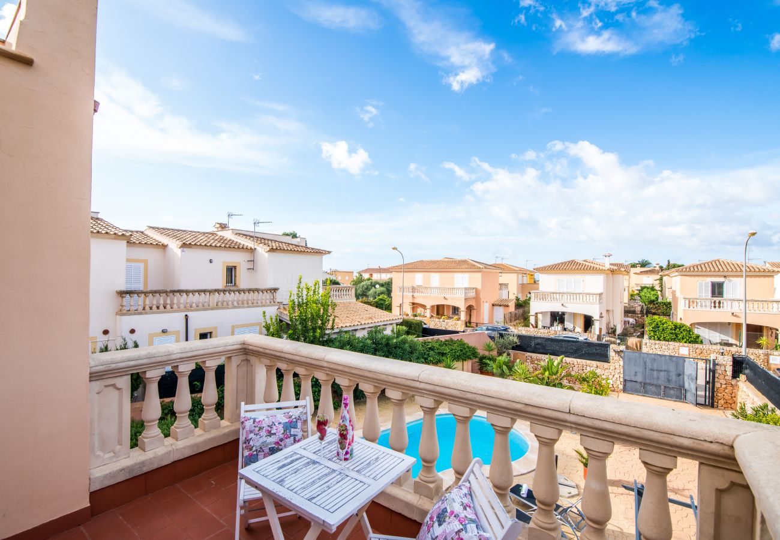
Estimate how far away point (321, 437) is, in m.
2.250
